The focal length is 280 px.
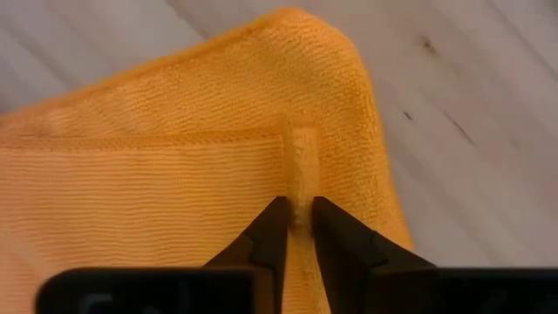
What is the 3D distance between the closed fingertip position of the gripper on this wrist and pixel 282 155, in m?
0.022

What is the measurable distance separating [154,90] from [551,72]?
16.8 centimetres

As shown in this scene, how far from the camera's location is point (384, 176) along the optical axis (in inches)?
4.42

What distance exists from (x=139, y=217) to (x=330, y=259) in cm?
8.2

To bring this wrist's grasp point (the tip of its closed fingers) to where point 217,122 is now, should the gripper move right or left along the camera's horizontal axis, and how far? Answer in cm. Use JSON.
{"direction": "left", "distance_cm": 3.4}

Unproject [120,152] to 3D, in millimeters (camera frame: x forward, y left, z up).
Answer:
(116, 64, 3)

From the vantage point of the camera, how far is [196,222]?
0.117 m

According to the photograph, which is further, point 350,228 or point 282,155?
point 282,155

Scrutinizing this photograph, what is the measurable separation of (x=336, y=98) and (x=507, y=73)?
7.9cm

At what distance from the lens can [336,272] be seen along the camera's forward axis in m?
0.078

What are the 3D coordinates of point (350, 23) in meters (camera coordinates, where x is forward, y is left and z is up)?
(0.120, -0.032, 0.059)

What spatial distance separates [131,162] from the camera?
0.116m

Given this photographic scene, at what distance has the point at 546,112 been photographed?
0.121 m

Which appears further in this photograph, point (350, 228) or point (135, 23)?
point (135, 23)

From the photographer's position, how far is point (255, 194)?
0.115 m

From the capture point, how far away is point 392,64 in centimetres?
12.1

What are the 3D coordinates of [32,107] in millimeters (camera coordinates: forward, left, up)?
(119, 104, 22)

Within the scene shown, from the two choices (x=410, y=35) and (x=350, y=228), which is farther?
(x=410, y=35)

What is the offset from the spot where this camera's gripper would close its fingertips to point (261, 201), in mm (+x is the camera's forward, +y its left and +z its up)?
(6, 17, 1)

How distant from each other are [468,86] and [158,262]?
0.506 feet

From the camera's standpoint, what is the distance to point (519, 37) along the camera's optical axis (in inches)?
4.70

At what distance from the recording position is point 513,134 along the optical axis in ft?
0.401

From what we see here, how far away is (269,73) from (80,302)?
94 mm

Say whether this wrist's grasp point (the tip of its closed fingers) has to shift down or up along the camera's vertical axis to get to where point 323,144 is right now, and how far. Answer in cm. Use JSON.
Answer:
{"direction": "up", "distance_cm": 2.5}
